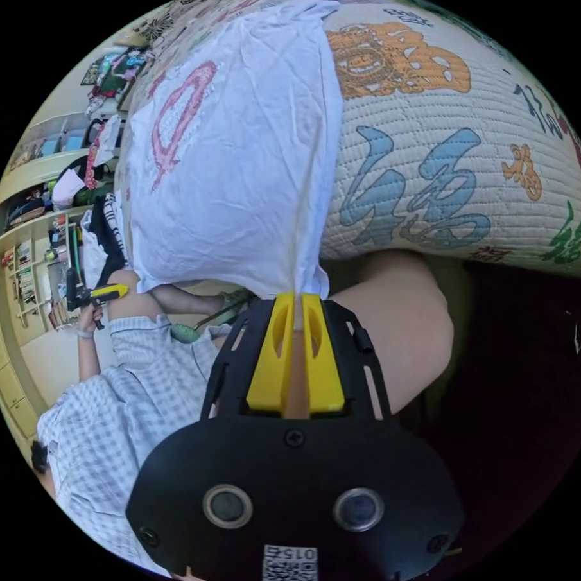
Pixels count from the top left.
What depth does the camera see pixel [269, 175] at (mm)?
170 millimeters
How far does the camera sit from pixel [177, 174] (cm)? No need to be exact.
25 centimeters
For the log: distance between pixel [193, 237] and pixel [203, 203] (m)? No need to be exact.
0.07 meters
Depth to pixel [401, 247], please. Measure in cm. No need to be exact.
19 centimeters
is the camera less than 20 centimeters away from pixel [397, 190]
yes
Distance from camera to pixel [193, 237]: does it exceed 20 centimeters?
yes
